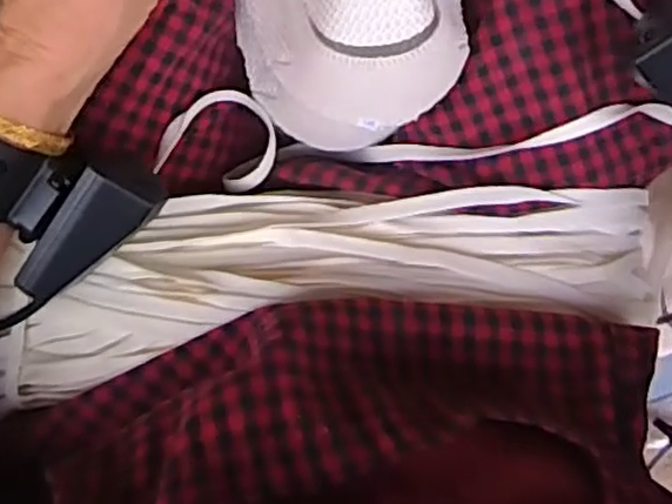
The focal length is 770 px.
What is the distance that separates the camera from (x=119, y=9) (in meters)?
0.27

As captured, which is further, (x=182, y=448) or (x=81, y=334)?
(x=81, y=334)

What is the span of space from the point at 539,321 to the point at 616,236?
7.9 centimetres

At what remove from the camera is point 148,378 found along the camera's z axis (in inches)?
12.92

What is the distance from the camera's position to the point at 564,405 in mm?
316

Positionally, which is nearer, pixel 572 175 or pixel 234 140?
pixel 572 175

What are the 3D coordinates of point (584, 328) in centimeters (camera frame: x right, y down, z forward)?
(10.6, 3.2, 33.1)

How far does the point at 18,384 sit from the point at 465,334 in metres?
0.20

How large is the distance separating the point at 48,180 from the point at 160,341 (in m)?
0.09

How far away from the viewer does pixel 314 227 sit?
0.36 meters

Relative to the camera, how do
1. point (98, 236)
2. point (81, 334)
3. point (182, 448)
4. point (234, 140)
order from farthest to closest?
point (234, 140)
point (81, 334)
point (98, 236)
point (182, 448)

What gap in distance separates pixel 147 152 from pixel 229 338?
9.8 cm

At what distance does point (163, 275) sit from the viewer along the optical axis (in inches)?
13.43

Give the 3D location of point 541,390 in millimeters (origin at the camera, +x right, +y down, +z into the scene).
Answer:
(85, 57, 322)

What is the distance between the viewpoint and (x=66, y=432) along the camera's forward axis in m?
0.33

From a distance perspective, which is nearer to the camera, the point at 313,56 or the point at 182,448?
the point at 182,448

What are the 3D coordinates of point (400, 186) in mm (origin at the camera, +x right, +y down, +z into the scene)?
(30, -31, 365)

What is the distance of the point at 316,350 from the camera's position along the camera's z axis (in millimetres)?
301

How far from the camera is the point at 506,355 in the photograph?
326mm

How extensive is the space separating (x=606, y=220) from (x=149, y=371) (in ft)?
0.73

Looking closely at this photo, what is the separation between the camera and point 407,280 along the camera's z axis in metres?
0.35

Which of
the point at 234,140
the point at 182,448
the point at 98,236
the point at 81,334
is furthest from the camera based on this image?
the point at 234,140

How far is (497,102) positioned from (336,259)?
0.10 metres
